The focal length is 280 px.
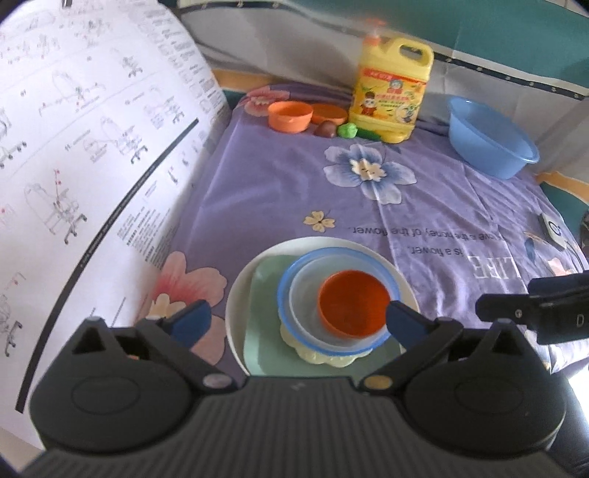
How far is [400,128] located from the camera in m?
0.54

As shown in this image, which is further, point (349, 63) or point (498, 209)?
point (349, 63)

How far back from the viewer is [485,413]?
40 millimetres

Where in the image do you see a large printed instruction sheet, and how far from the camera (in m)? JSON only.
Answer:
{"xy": [92, 147], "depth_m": 0.265}

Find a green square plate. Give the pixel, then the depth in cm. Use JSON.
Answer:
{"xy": [263, 324], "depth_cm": 24.6}

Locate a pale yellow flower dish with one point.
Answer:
(331, 359)

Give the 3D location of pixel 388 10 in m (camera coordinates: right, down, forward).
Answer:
(0.221, -0.541, 0.460)

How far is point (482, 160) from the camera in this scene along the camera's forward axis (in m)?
0.49

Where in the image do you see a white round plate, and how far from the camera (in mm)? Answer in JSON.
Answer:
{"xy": [239, 294], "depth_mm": 258}

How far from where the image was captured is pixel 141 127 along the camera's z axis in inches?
13.66

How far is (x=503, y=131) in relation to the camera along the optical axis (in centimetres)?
56.1

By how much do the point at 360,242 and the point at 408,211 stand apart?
0.11 metres

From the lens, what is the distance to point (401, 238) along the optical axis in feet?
1.15

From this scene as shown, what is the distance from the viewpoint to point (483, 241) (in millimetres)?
361

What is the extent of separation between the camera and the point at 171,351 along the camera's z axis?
2.81 inches

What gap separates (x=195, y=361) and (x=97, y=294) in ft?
0.82

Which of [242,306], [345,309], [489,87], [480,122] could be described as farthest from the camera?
[480,122]

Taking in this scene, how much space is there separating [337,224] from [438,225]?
0.531 ft

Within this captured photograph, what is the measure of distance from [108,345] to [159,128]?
416mm

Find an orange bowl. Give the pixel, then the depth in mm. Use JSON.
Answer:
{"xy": [353, 305], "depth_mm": 232}

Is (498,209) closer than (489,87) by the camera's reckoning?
Yes

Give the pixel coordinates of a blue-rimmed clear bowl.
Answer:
[295,287]

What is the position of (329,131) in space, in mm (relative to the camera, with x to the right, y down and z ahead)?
(66, -210, 519)
